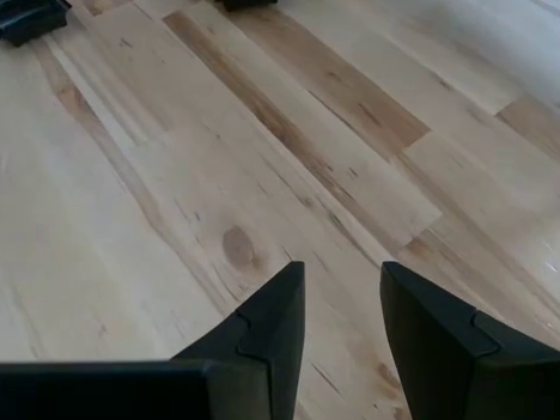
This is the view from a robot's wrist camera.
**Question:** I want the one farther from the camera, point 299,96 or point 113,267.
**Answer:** point 299,96

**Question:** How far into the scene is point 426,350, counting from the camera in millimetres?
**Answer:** 72

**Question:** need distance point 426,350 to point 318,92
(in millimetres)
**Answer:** 240

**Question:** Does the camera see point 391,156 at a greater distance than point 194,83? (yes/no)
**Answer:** no

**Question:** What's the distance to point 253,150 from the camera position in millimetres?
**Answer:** 262

